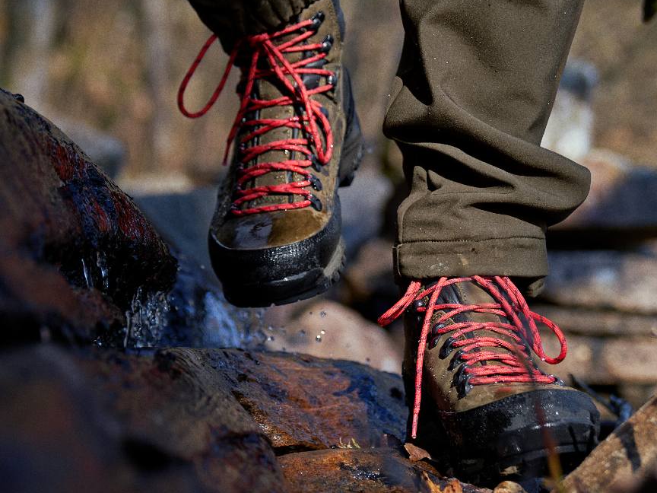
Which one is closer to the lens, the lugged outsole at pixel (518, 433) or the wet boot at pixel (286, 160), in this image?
the lugged outsole
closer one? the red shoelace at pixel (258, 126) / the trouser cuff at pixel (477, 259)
the trouser cuff
